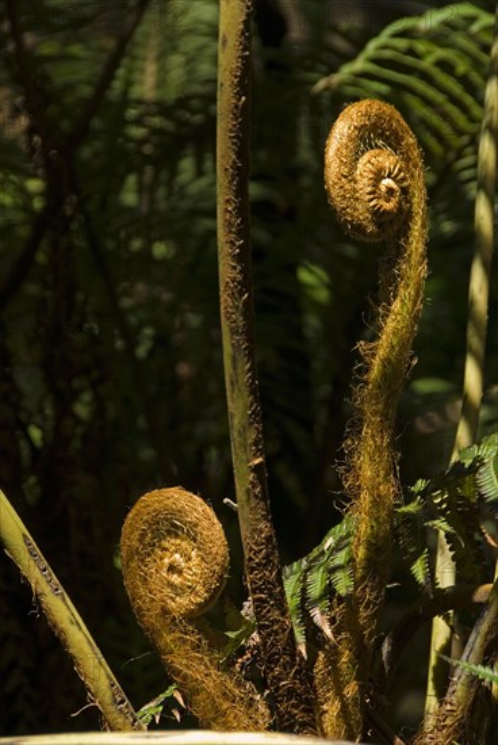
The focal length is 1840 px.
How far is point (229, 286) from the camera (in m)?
1.331
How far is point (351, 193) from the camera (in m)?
1.400
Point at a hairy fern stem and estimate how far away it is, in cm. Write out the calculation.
Position in the image: (180, 595)
Opposite edges: (150, 492), (223, 728)
Size in pixels = sqrt((223 - 150)^2 + (728 - 492)^2) = 247 px
True size: about 19.0 cm
Distance = focal length * true size / size in pixels = 1840 * 19.0 / 247 = 141.5 cm
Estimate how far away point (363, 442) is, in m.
1.449
